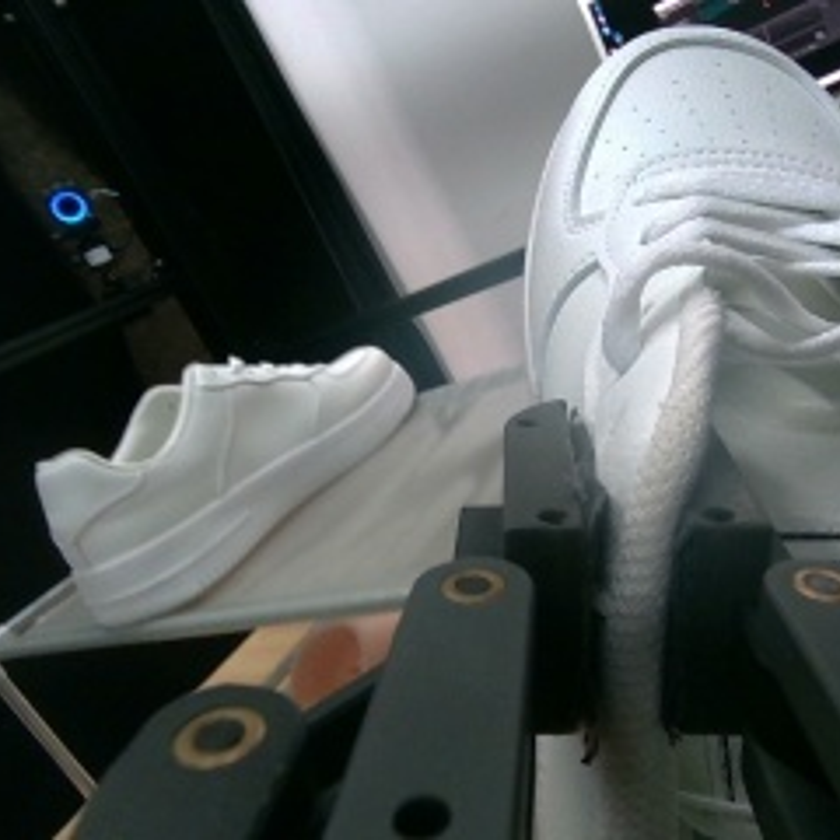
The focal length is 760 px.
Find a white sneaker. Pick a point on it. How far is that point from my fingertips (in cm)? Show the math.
Where the fingertips would meet: pixel (597, 462), depth ≈ 11.2 cm
White sneaker: pixel (243, 435), depth ≈ 45.6 cm
Ahead = object depth - fingertip depth = 45.6 - 11.2 = 34.4 cm
Right of the fingertips ≈ -18.5 cm
Down from the fingertips ≈ 0.4 cm
Total distance = sqrt(ahead^2 + right^2 + down^2) = sqrt(34.4^2 + (-18.5)^2 + 0.4^2) = 39.1 cm
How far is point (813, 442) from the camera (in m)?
0.114
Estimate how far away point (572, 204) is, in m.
0.164
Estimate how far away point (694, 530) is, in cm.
8.0
